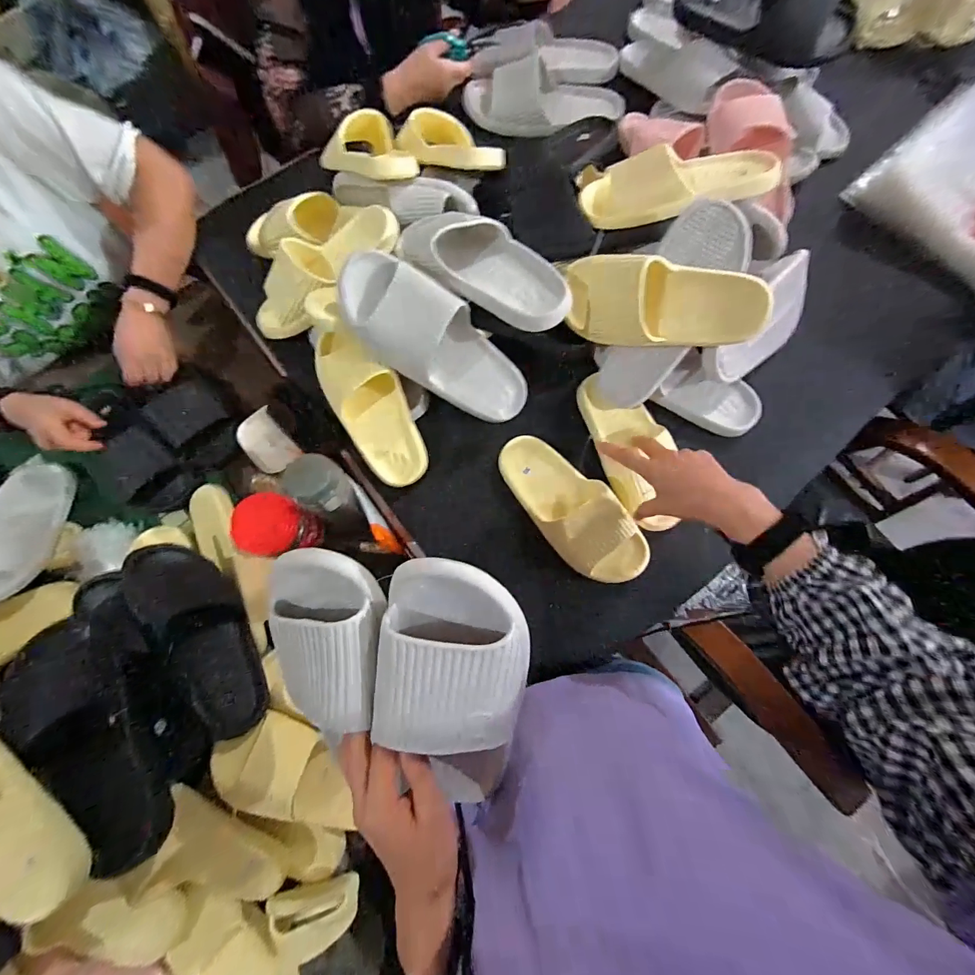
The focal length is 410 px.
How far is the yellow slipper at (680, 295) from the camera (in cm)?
52.3
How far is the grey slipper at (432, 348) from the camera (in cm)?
55.0
